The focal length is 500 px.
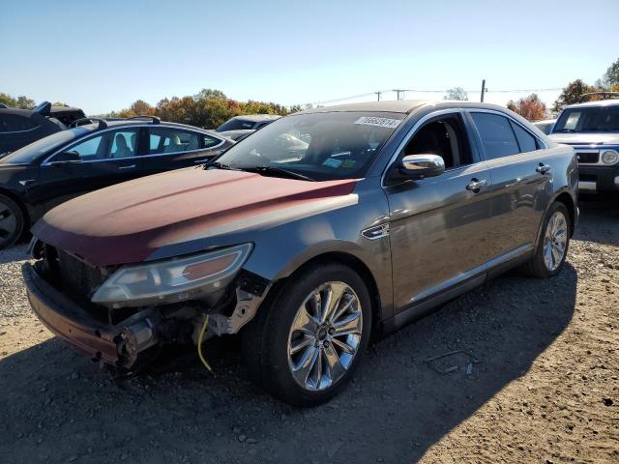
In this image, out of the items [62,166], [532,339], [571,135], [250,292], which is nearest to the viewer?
[250,292]

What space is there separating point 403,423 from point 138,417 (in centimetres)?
144

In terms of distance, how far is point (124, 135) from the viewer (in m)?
6.84

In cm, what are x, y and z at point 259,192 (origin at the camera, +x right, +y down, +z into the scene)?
(-28, -22, 285)

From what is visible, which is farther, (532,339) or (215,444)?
(532,339)

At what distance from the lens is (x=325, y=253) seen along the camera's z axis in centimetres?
269

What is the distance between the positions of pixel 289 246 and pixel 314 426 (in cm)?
97

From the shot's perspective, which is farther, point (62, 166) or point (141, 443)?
point (62, 166)

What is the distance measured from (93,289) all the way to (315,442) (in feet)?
4.58

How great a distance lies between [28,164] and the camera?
6.22 m

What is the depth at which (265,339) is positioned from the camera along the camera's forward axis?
97.4 inches

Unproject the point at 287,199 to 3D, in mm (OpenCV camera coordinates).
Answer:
(-120, -179, 2748)

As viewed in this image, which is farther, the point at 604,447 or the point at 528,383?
the point at 528,383

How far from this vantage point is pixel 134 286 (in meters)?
2.27

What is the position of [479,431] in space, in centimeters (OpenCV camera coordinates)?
(89, 105, 262)

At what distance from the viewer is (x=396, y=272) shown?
3.04 meters

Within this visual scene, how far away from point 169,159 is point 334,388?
5.20m

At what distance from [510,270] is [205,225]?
3.08m

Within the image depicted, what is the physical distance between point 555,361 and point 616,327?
2.82 ft

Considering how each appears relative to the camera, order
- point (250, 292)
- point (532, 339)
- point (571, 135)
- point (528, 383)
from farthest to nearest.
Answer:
point (571, 135), point (532, 339), point (528, 383), point (250, 292)

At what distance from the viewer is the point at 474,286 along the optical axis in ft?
12.3

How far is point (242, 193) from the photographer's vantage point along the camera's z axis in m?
2.85

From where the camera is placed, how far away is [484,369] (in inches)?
127
